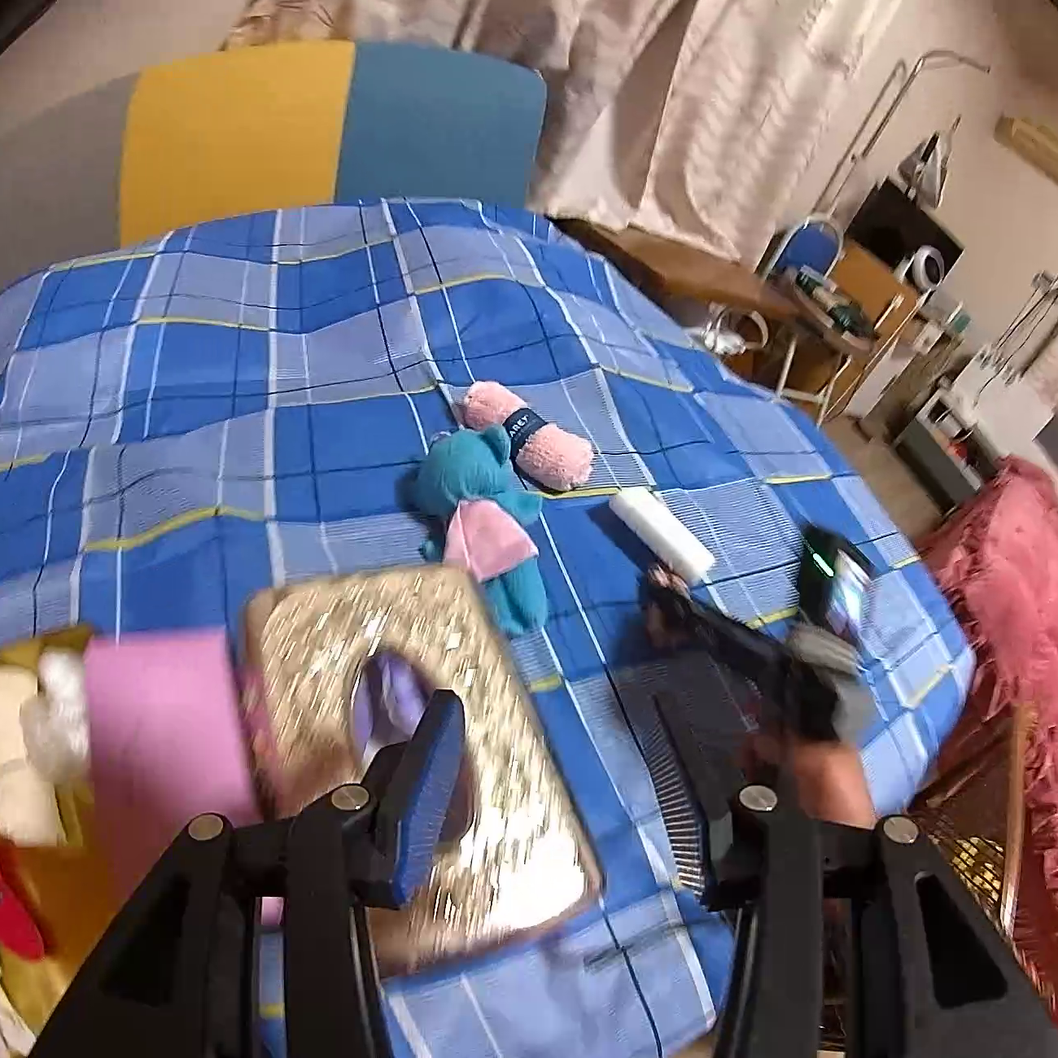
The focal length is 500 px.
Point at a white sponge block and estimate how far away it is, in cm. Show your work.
Pixel: (662, 534)
Edges: (622, 490), (707, 577)
Span in the image = sqrt((707 - 622)^2 + (577 - 490)^2) = 122 px
True span ≈ 10.6 cm
Depth = focal length * true span / span in the image = 500 * 10.6 / 122 = 43.4 cm
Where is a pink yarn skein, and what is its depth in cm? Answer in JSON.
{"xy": [538, 442], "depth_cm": 41.1}
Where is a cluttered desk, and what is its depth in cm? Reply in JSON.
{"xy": [832, 310], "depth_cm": 135.6}
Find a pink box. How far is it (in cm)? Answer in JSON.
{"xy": [165, 733], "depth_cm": 12.2}
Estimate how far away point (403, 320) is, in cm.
50.3
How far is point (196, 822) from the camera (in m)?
0.06
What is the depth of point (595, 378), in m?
0.52
